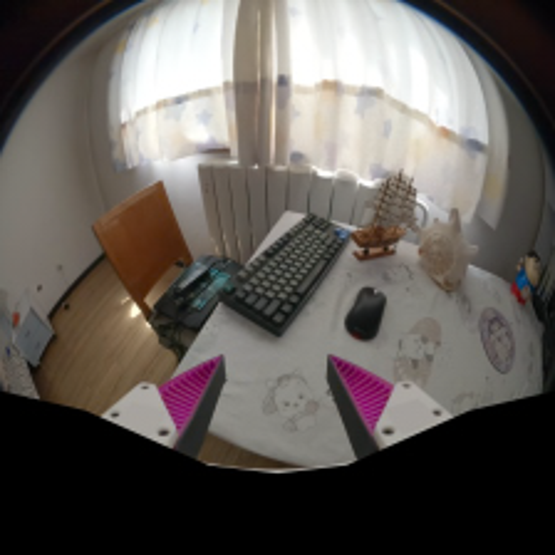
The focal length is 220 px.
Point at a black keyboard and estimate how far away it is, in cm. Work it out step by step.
Position in the image: (296, 271)
Edges: (262, 251), (313, 291)
Apparent size = √((313 − 262)² + (291 − 251)²) = 65 px
True size ≈ 13.4 cm
Depth = focal length × true size ÷ apparent size = 220 × 13.4 ÷ 65 = 45.4 cm
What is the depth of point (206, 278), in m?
0.842
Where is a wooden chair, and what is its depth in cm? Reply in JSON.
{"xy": [139, 244], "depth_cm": 65.0}
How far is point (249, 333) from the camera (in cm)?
35.9
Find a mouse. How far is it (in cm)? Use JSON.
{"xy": [367, 313], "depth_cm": 36.7}
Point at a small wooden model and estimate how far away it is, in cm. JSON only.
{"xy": [380, 231], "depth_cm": 46.2}
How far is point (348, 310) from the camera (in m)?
0.400
